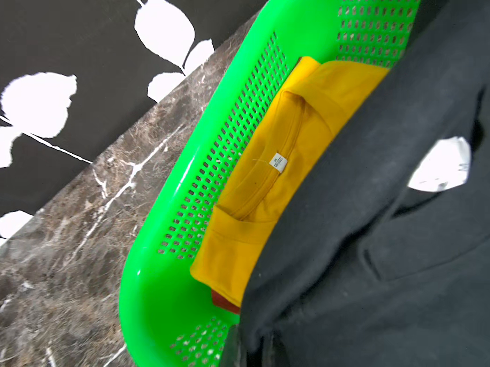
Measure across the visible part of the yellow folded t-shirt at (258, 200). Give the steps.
True span ≈ 25.7 cm
Edge pixels: (206, 284), (345, 61)
Apparent span = √((345 − 206)² + (284 − 61)²) = 263 px
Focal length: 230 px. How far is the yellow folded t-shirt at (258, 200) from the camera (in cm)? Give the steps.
Depth = focal length × true span / apparent span = 230 × 25.7 / 263 = 22.5 cm
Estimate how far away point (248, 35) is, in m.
0.230
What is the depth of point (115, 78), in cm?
35.2
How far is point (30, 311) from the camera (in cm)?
36.0
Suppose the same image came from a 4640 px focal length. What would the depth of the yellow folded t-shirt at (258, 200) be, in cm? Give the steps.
Depth = focal length × true span / apparent span = 4640 × 25.7 / 263 = 453.4 cm
